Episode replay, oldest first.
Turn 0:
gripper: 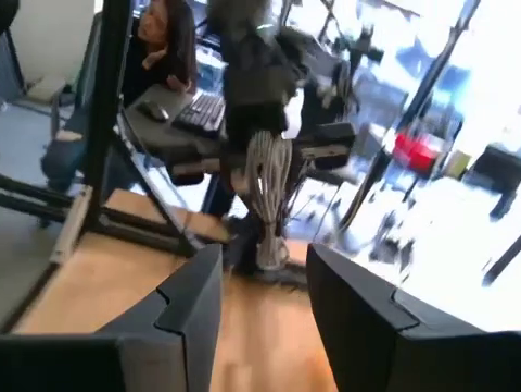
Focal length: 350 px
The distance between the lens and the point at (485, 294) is 10ft.
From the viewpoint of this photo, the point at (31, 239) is 6ft away.
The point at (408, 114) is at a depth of 12ft.
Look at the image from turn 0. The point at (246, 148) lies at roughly 1ft from the camera.
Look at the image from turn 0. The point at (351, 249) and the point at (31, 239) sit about 7ft from each other.
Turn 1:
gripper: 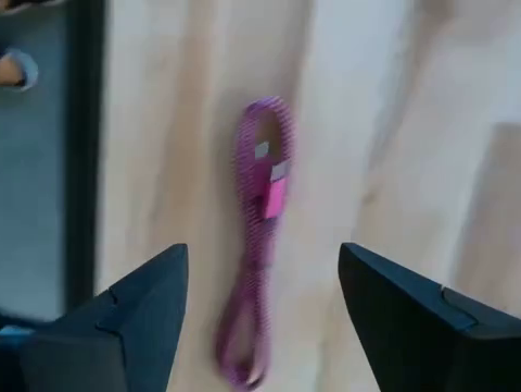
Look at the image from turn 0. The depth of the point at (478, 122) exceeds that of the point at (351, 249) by 3ft.
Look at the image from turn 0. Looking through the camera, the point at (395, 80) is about 11ft away.
